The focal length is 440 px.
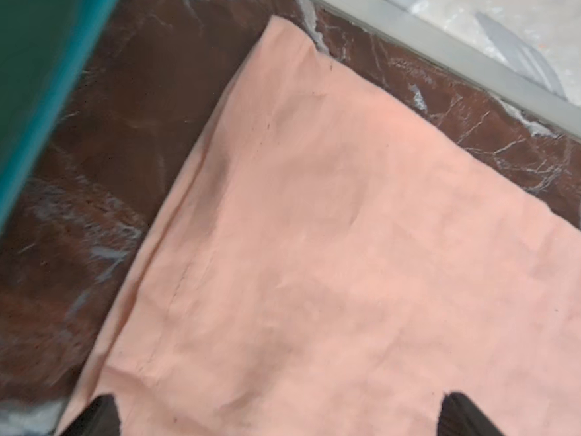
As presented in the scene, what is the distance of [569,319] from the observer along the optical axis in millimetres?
253

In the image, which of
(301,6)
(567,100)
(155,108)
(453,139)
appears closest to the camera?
(155,108)

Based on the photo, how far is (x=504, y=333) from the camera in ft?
0.77

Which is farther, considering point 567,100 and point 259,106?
point 567,100

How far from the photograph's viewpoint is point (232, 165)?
7.28 inches

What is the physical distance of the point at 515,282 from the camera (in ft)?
0.79

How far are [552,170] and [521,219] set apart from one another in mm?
42

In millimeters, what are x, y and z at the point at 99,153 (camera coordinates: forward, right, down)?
(165, -72, -23)

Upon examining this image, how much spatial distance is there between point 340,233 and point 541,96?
18.8cm

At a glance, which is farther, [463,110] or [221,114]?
[463,110]

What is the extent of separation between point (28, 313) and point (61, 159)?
51 mm

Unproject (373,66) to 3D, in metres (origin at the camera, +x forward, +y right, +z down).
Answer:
(0.219, 0.042, -0.072)

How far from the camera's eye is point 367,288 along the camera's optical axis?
0.20 metres

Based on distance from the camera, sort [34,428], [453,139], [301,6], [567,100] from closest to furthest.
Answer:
[34,428], [301,6], [453,139], [567,100]

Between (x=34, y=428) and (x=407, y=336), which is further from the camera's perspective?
(x=407, y=336)

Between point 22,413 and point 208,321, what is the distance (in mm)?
65

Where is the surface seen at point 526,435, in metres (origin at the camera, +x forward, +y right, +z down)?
(0.232, 0.115, 0.098)

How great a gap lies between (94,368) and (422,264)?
0.15 m

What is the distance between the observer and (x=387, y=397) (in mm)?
203

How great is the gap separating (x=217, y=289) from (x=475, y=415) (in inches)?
4.33

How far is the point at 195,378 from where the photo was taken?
17.2cm

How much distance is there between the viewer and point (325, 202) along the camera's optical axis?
201mm

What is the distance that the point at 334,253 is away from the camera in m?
0.20
